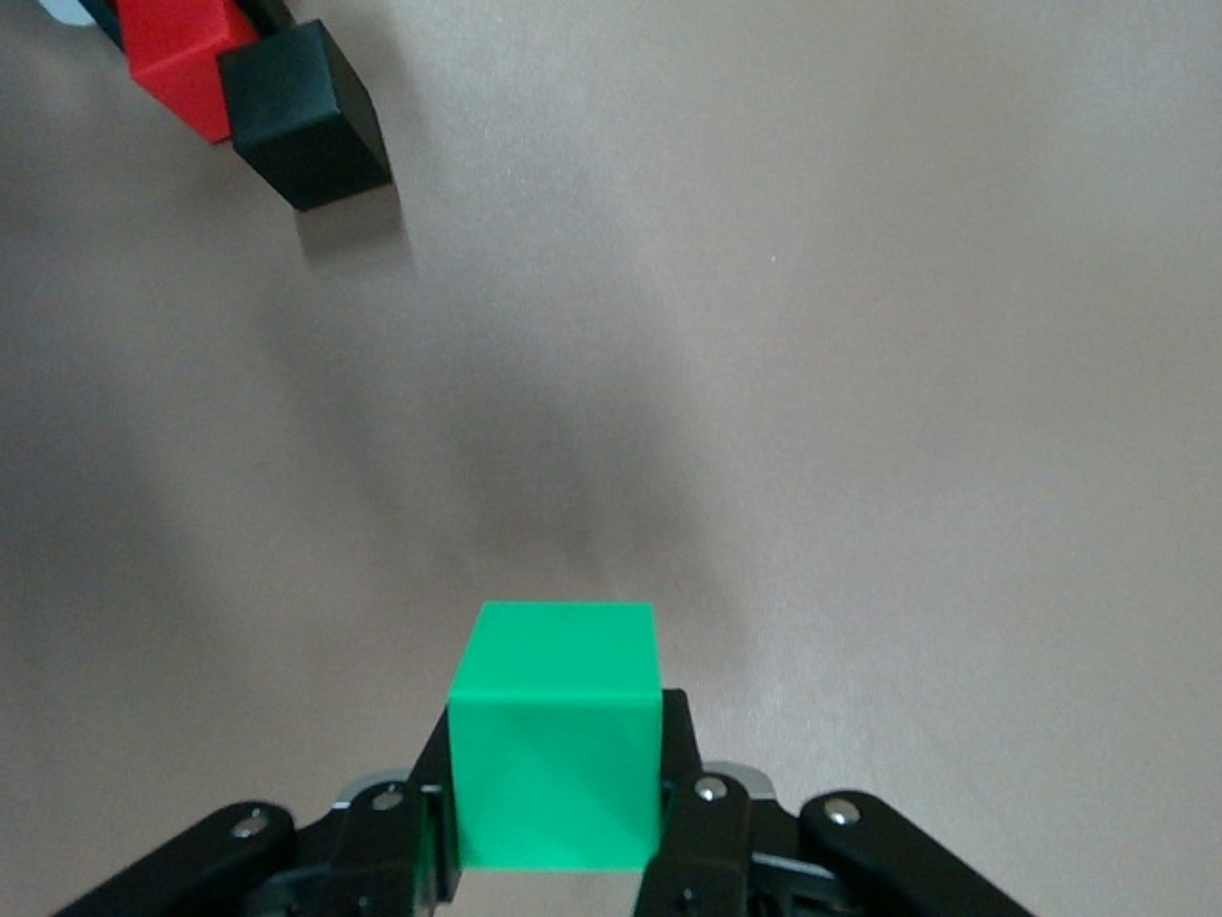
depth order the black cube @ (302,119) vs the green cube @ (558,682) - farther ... The black cube.
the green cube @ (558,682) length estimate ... 4.8 centimetres.
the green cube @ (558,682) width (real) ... 3.3 centimetres.
